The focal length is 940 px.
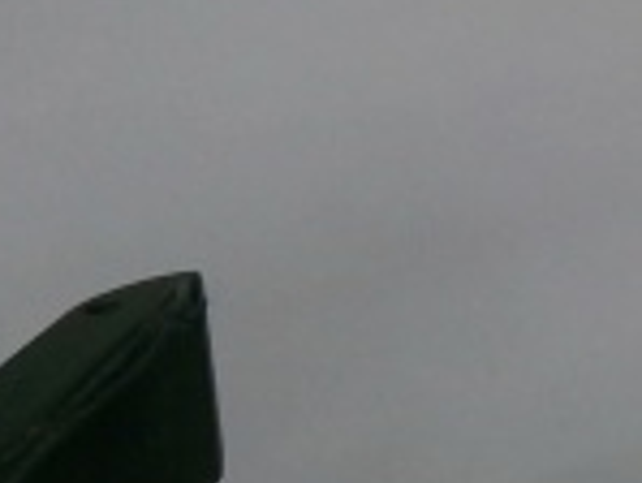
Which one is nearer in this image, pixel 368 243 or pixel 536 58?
pixel 368 243

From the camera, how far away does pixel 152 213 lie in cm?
19.7

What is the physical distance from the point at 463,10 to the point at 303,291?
10.2 cm

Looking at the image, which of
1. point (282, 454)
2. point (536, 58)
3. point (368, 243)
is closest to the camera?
point (282, 454)

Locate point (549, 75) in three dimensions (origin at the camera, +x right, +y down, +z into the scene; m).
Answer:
(0.057, -0.042, 0.227)

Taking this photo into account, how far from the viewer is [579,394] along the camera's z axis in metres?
0.165

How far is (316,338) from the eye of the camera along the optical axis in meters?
0.175

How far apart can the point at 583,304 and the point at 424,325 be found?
3.2 centimetres

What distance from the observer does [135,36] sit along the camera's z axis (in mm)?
236

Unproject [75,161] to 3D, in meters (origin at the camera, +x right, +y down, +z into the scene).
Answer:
(-0.049, -0.016, 0.207)

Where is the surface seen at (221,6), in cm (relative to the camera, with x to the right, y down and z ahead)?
(-2.3, -5.9, 24.4)

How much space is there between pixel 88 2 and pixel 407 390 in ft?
0.442

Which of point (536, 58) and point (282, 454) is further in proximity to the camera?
point (536, 58)

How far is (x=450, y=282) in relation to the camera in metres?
0.183

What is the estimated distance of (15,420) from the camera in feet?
0.234

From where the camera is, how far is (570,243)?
19.0cm

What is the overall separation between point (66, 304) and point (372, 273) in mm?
56

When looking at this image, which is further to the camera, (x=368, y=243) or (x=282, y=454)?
(x=368, y=243)

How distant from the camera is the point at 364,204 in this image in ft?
0.650

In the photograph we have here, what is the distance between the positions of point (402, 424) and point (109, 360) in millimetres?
92

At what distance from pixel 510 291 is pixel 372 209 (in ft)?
0.114

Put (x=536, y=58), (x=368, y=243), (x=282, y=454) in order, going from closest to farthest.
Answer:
(x=282, y=454) < (x=368, y=243) < (x=536, y=58)

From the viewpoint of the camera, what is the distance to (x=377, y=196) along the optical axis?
200mm
